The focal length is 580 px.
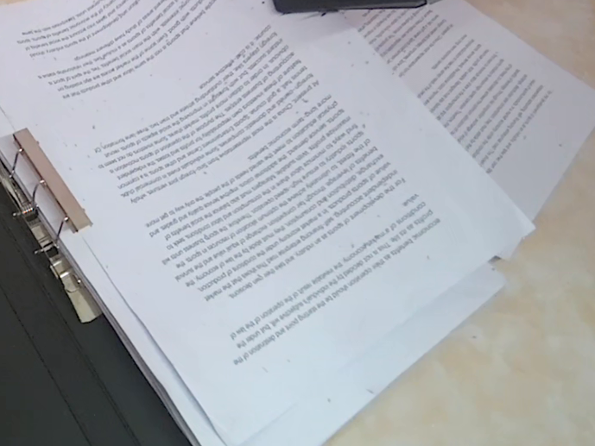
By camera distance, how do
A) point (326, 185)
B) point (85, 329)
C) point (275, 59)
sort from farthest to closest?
point (275, 59), point (326, 185), point (85, 329)

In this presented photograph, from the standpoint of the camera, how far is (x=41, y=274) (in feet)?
0.923

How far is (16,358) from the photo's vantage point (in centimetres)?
25.6

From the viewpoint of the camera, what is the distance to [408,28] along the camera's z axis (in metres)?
0.516

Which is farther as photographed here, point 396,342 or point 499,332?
point 499,332

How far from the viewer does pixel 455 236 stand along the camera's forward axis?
403 millimetres

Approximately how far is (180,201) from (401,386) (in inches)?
5.75

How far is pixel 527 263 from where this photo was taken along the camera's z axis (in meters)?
0.429

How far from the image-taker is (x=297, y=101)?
16.09 inches

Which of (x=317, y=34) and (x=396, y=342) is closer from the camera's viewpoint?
(x=396, y=342)

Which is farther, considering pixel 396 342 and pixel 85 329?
pixel 396 342

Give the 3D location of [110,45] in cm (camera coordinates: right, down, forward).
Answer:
(-12.3, -11.4, 37.9)

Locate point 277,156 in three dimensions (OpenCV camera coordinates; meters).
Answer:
(-0.015, -0.039, 0.386)

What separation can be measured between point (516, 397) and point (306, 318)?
0.116 metres

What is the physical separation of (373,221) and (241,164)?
0.083m

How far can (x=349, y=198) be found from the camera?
39.0cm

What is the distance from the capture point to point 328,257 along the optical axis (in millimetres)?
365

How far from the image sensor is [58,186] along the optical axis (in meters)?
0.286

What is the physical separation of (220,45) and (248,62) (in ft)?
0.074

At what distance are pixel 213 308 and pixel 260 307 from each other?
2.7 centimetres

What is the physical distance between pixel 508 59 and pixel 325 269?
268 millimetres

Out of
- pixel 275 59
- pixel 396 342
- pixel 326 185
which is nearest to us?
pixel 396 342

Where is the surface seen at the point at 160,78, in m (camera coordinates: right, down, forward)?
(-0.089, -0.090, 0.381)
